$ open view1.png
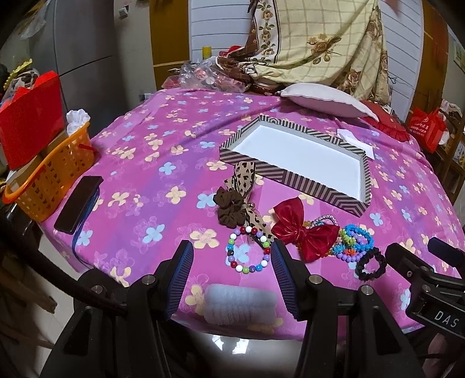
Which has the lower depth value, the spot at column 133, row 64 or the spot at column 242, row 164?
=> the spot at column 242, row 164
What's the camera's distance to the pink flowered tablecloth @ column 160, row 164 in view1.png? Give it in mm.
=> around 398 mm
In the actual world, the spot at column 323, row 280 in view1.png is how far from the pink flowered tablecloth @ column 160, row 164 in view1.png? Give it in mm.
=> around 401 mm
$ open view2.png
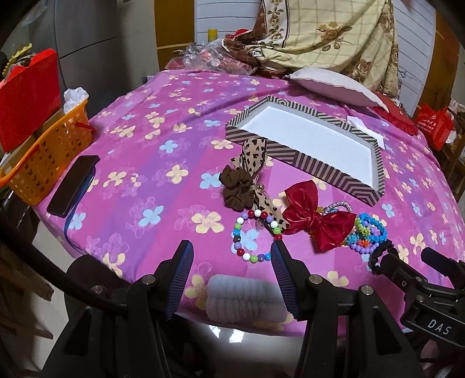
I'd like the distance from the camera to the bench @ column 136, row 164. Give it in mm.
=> around 320 mm
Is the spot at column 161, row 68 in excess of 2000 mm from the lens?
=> no
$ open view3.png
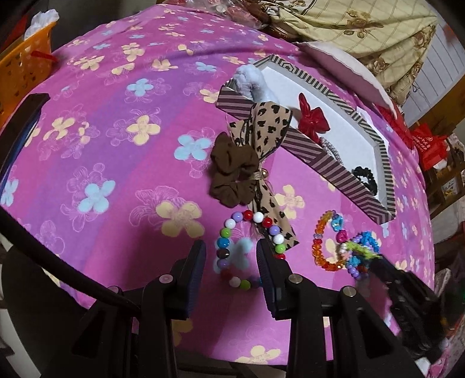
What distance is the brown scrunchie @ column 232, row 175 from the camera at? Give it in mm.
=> around 155 mm
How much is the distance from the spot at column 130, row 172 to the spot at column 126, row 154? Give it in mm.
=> around 22 mm
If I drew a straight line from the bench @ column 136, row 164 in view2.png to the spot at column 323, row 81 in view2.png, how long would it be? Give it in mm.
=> around 632 mm
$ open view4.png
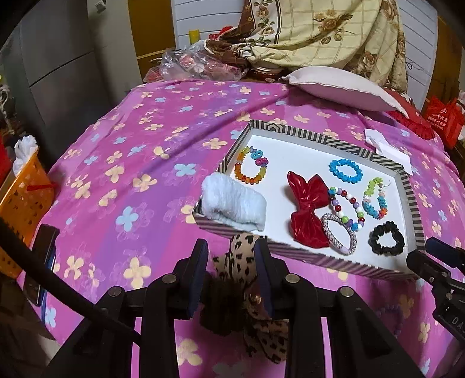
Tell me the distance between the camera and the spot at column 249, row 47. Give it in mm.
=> around 665 mm
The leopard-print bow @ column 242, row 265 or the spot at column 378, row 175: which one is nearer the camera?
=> the leopard-print bow @ column 242, row 265
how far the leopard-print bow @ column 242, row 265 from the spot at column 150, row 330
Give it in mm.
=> around 129 mm
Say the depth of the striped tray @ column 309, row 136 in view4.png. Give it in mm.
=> around 311 mm
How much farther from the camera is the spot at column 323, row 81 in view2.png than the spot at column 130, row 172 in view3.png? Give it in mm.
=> 350 mm
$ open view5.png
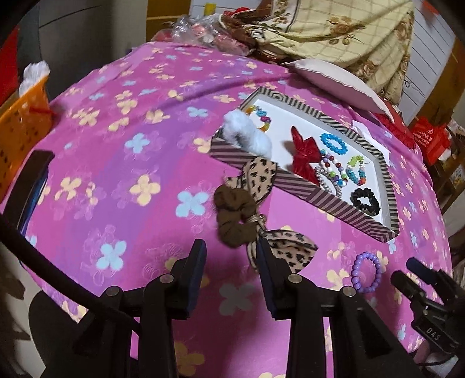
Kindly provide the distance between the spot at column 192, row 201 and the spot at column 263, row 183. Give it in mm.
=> around 84 mm
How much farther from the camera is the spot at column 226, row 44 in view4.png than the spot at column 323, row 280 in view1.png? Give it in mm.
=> 652 mm
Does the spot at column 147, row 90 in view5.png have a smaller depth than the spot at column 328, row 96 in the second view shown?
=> yes
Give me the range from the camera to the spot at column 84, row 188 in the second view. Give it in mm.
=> around 272 mm
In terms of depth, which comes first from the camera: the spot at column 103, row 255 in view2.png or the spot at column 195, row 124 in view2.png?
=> the spot at column 103, row 255 in view2.png
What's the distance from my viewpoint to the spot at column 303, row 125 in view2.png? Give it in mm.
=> around 432 mm
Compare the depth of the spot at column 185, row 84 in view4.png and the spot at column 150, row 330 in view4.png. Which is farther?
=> the spot at column 185, row 84 in view4.png
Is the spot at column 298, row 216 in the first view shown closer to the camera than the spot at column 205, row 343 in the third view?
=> no
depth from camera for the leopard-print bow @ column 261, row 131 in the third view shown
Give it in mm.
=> around 161 mm
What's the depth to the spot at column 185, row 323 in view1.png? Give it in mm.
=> around 190 mm
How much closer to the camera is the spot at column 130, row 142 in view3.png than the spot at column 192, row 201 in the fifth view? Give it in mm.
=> 41 mm
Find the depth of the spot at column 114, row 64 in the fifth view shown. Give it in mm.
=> around 416 mm
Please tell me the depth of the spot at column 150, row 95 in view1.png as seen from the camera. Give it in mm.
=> around 1397 mm
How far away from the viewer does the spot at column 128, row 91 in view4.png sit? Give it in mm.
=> around 1224 mm
